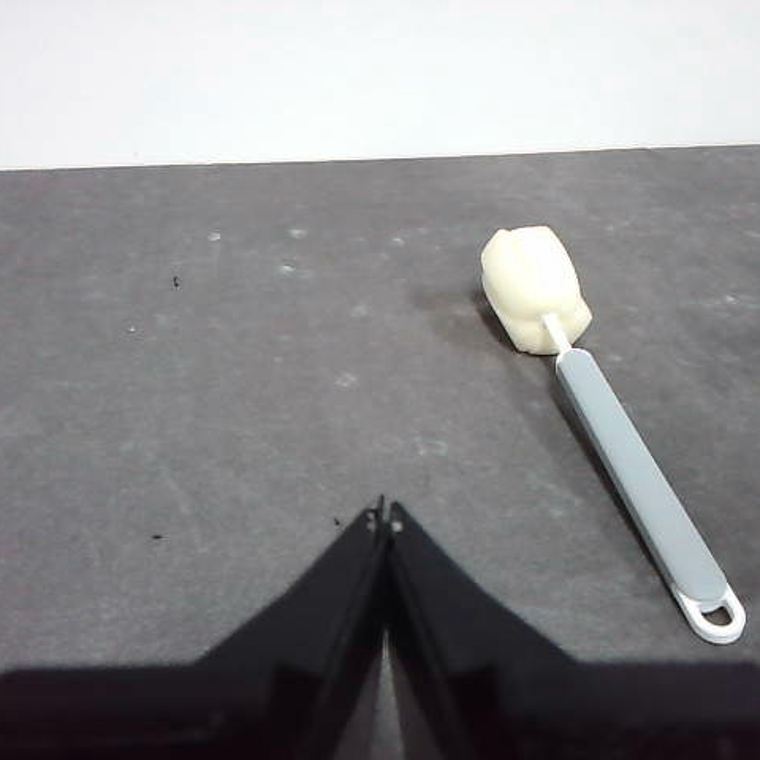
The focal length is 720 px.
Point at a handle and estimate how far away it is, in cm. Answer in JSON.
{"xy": [697, 581], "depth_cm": 26.3}
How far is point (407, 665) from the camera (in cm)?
9.9
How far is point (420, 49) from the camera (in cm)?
67.4
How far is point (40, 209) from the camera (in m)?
0.588
